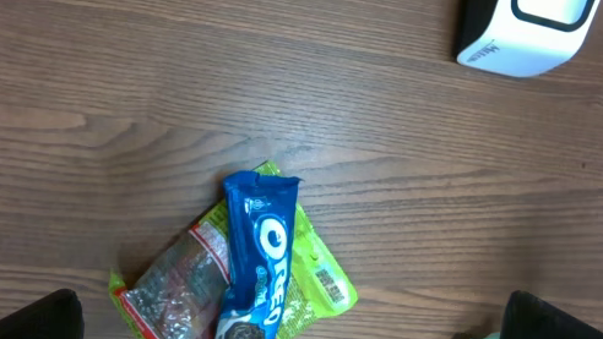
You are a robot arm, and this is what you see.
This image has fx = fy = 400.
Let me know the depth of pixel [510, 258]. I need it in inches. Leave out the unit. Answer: 15.6
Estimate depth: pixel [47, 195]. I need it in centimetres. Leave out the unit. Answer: 30.4
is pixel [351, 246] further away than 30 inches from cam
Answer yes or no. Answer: No
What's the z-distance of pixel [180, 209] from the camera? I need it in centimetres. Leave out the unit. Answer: 32.7
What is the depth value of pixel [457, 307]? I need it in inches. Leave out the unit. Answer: 15.1
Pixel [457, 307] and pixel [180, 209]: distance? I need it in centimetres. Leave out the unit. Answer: 27.4
